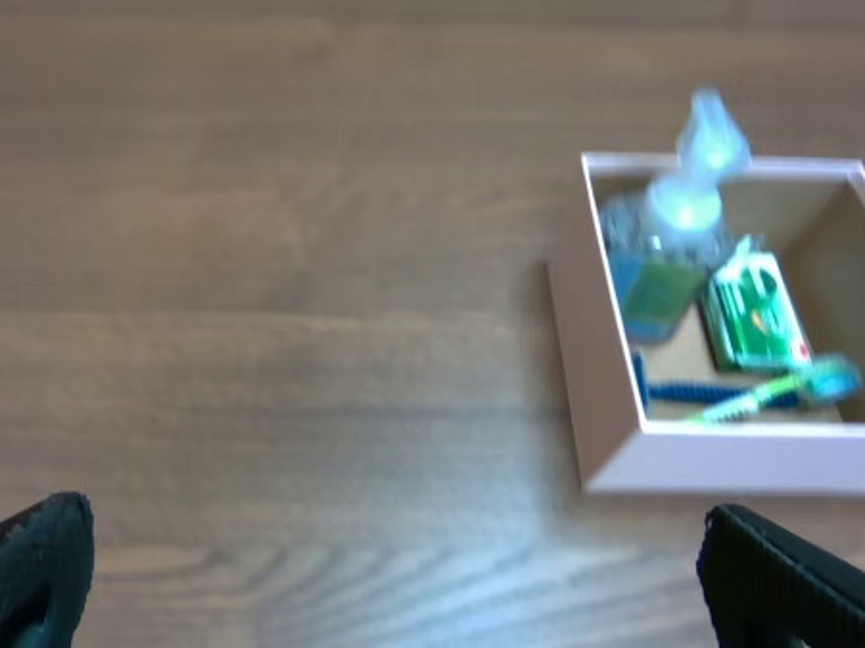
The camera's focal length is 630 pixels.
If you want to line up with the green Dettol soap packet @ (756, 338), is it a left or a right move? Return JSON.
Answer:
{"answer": "right"}
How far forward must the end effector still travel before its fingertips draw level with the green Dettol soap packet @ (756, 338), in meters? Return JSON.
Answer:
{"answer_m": 0.29}
